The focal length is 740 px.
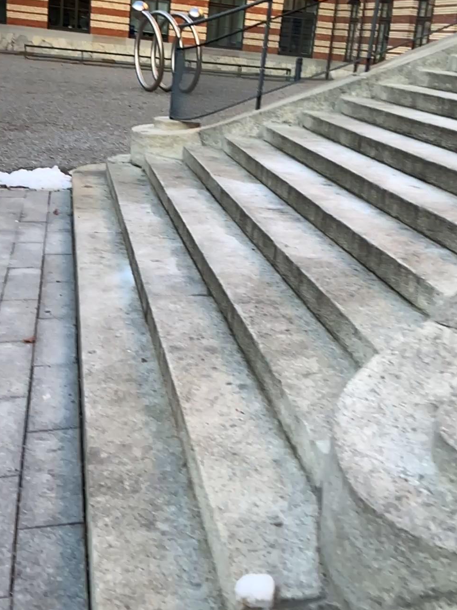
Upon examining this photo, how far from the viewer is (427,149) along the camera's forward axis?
175 inches

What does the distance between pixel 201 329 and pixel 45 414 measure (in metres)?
0.74

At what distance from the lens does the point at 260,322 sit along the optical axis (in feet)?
10.1

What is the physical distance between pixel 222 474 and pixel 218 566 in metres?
0.31

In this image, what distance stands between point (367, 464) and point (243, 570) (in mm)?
468

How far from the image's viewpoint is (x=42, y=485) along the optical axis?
8.71 ft

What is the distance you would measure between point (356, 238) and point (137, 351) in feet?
3.90

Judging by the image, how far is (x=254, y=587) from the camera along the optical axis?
5.93ft

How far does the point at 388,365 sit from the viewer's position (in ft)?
7.43

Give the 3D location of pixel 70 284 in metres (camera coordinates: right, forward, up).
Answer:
(-0.97, 4.59, 0.13)

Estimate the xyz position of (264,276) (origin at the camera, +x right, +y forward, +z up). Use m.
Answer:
(0.18, 3.62, 0.14)

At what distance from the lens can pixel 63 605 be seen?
2.15 metres

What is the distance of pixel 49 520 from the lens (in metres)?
2.48

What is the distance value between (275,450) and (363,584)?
752 mm

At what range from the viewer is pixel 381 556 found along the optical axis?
167 cm

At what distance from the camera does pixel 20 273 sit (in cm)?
465

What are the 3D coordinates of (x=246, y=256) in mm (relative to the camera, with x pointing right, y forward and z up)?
(99, 3929, 262)
